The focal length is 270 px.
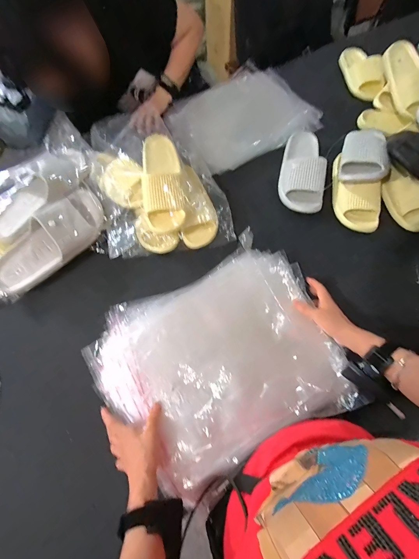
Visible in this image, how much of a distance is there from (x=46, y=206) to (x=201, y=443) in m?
0.574

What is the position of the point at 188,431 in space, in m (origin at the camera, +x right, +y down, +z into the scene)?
(-0.037, 0.264, 0.469)

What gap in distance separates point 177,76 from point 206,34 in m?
1.800

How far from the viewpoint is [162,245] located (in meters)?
0.662

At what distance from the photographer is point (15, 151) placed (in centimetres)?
187.2

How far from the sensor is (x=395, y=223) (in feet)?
2.314

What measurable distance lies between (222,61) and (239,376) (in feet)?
8.309

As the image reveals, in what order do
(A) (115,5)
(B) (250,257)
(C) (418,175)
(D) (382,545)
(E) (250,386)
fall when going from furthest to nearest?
(A) (115,5) → (C) (418,175) → (B) (250,257) → (E) (250,386) → (D) (382,545)

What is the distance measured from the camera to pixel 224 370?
0.506m

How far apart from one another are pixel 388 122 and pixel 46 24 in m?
1.068

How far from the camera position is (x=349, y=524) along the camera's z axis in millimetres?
181

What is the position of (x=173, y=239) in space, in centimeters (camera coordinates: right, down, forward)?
(-8.7, -9.7, 65.0)

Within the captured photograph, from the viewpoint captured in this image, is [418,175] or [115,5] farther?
[115,5]

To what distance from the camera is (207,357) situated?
516 millimetres

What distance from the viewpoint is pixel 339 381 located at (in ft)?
1.618

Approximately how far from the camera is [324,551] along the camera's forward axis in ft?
0.568

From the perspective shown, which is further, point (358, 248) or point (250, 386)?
point (358, 248)

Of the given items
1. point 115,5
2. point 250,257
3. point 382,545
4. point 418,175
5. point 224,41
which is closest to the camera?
point 382,545

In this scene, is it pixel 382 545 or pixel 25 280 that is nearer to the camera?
pixel 382 545

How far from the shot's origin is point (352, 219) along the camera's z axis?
0.698 meters

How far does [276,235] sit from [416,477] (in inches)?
25.37

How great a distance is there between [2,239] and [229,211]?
54.0 cm

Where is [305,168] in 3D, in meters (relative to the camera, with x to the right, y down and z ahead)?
(0.251, -0.289, 0.707)
